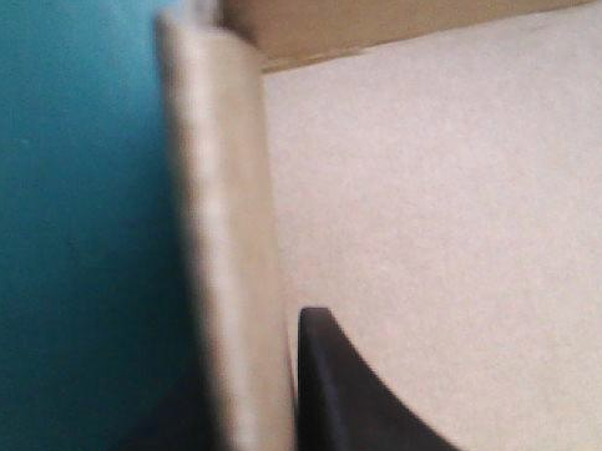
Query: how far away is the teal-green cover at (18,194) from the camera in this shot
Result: It's about 13.1 cm away.
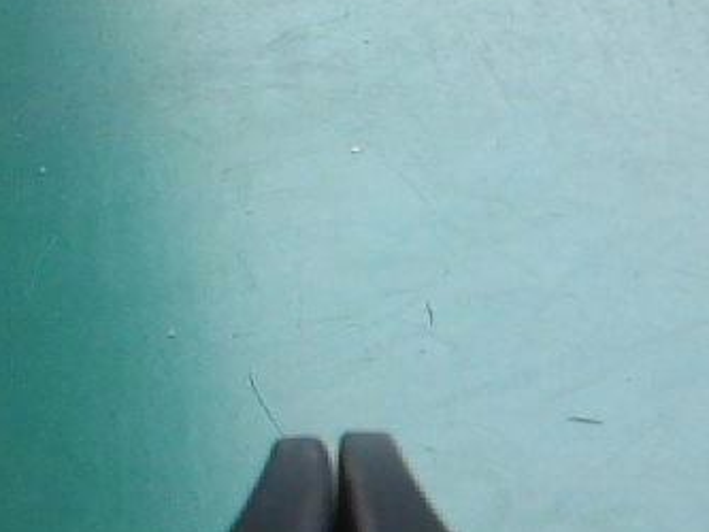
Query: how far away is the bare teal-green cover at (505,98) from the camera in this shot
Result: It's about 33.2 cm away.
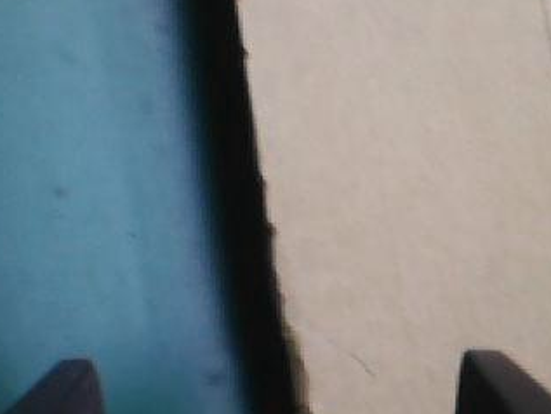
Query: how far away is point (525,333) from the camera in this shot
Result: It's about 22.2 cm away.
